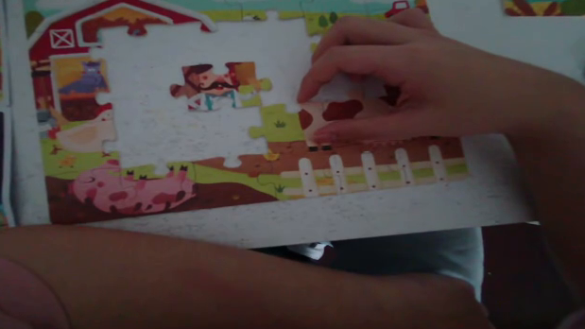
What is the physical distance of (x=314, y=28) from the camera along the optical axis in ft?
0.74

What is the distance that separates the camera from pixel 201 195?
20.7cm

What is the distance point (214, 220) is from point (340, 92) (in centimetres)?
15.9

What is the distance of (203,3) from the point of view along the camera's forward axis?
20.5cm

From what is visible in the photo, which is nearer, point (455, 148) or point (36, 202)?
point (36, 202)

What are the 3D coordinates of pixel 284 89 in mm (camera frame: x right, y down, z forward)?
(-7, -76, 220)

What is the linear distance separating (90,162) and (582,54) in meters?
0.41

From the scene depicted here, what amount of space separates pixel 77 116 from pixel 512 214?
345mm

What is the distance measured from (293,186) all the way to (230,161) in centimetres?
5.3

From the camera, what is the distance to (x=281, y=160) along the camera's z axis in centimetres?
21.8

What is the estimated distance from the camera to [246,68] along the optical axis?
213 millimetres

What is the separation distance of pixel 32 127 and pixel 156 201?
112 mm

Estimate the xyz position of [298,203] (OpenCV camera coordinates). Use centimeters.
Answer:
(0.3, 3.8, 22.3)

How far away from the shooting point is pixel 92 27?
0.610ft

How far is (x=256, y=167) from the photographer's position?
214 mm

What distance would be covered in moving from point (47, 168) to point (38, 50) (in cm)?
11.3

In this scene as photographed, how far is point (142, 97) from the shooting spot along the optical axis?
0.20m

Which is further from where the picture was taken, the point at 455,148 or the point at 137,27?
the point at 455,148

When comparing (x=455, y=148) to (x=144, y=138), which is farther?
(x=455, y=148)

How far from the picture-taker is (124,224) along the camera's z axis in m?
0.20

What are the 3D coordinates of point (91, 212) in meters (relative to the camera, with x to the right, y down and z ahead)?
(-0.140, 0.045, 0.189)
